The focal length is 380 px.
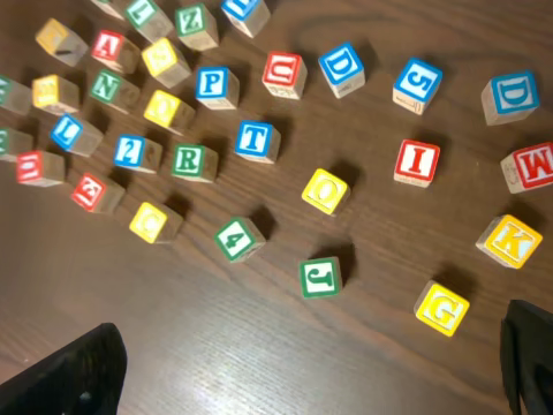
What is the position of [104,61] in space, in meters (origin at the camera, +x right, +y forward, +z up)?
(-0.178, 0.397, 0.151)

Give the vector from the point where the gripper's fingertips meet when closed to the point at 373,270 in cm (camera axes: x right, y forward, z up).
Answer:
(7.9, 22.7, -2.0)

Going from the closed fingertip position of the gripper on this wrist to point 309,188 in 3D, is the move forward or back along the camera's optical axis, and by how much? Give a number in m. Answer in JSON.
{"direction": "forward", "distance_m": 0.220}

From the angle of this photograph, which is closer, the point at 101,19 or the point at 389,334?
the point at 389,334

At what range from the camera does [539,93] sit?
11.70 inches

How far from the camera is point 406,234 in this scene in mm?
317

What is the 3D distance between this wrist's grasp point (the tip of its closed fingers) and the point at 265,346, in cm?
26.5

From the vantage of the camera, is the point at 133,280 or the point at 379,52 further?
the point at 133,280

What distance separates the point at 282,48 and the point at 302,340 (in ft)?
0.911

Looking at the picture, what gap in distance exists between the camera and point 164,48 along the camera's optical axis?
369mm

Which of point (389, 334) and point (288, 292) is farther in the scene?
point (288, 292)

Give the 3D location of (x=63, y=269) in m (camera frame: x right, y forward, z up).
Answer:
(-0.227, 0.415, -0.066)

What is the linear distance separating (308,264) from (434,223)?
0.374ft

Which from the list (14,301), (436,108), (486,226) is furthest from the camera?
(14,301)

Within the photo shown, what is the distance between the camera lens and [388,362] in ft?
1.020

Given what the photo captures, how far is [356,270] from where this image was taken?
0.326m

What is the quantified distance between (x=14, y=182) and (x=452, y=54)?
19.11 inches

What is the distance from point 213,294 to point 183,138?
0.523ft

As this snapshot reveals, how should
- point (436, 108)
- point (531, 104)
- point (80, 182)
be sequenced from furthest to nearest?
point (80, 182) > point (436, 108) > point (531, 104)

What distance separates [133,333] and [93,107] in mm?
247

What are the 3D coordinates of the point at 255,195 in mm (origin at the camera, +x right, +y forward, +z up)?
(-20, 360, 12)

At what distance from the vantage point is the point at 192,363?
1.187 feet

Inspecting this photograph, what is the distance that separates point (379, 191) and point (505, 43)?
6.62 inches

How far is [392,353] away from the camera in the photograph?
31.1 cm

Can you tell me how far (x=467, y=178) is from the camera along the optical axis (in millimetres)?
307

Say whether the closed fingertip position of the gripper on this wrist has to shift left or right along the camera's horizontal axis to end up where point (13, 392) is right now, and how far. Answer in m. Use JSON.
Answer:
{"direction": "left", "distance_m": 0.051}

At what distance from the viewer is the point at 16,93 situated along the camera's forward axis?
430 millimetres
